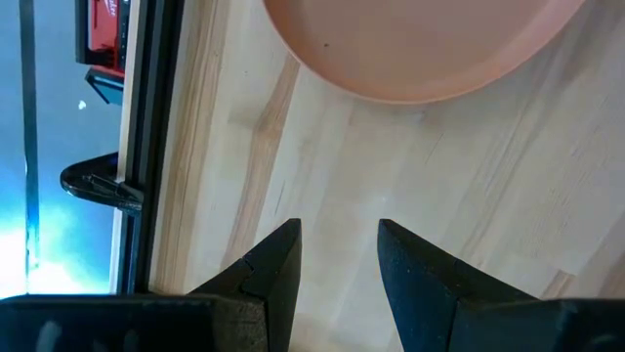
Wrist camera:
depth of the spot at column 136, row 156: 25.7 cm.
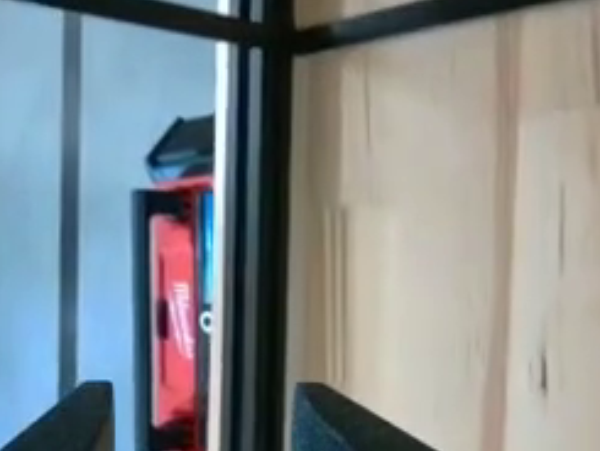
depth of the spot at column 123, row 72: 178.7 cm.
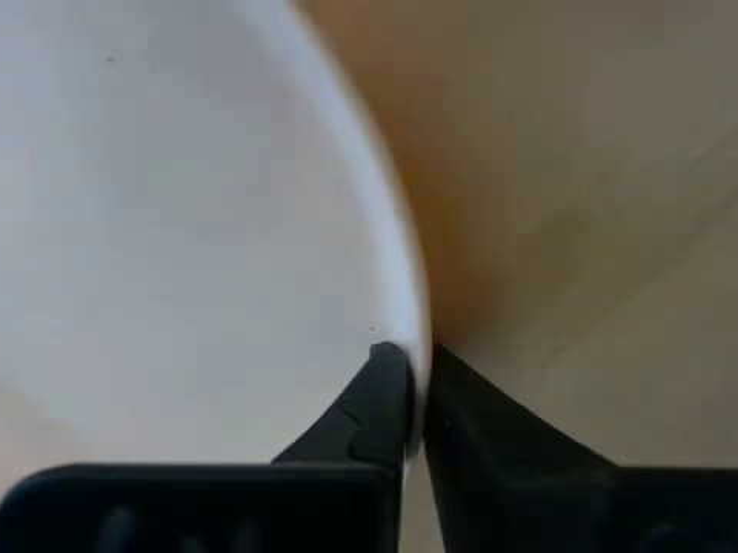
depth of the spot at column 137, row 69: 8.9 cm.
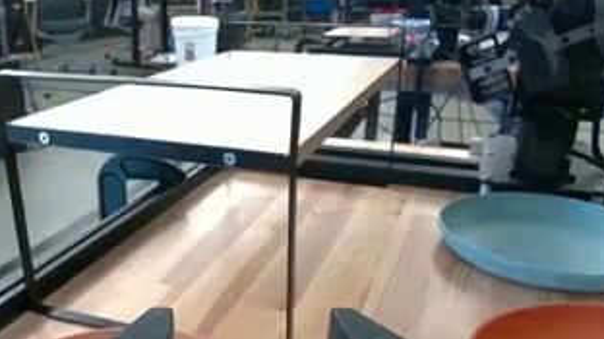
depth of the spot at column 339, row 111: 45.1 cm.
